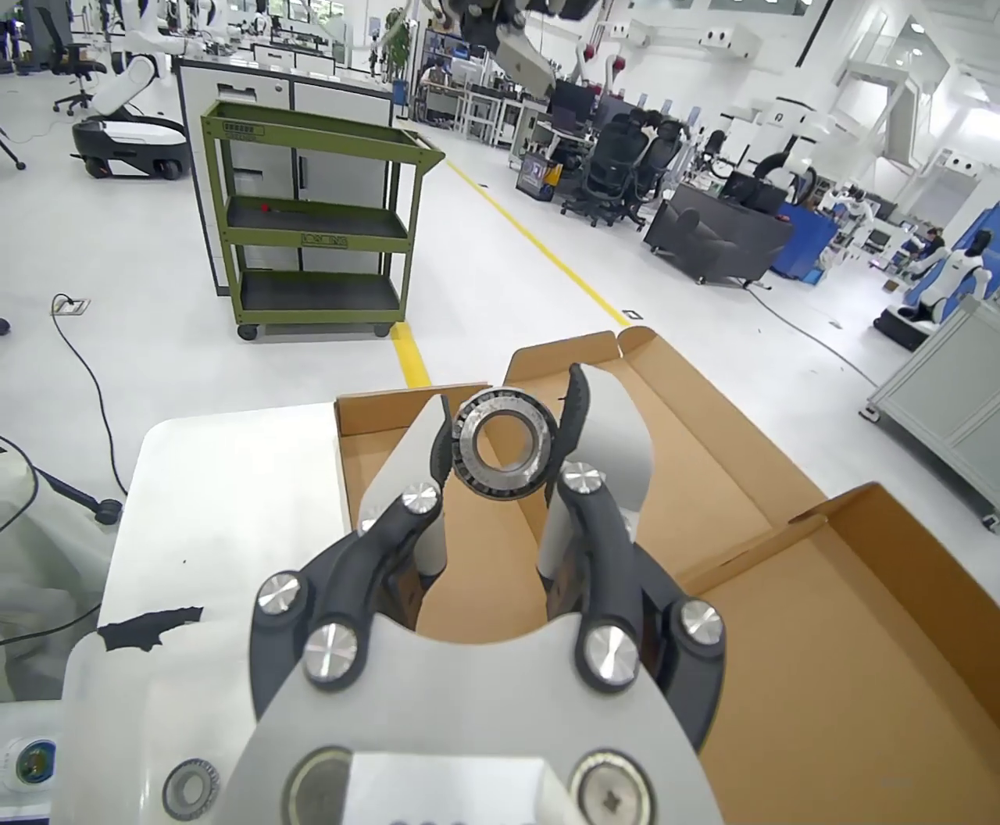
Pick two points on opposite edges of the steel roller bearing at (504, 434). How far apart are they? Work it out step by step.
Physical size ≈ 3.5 cm
Edges: (497, 499), (509, 388)
Size in pixels = √((509 − 497)² + (499 − 388)²) = 112 px
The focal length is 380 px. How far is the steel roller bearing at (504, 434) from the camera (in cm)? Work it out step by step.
Depth = focal length × physical size ÷ size in pixels = 380 × 3.5 ÷ 112 = 11.9 cm
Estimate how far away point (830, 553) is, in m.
0.29
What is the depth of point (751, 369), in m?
2.24
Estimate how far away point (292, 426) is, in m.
0.49
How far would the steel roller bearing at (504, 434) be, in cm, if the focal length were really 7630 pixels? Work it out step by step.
Depth = focal length × physical size ÷ size in pixels = 7630 × 3.5 ÷ 112 = 238.4 cm
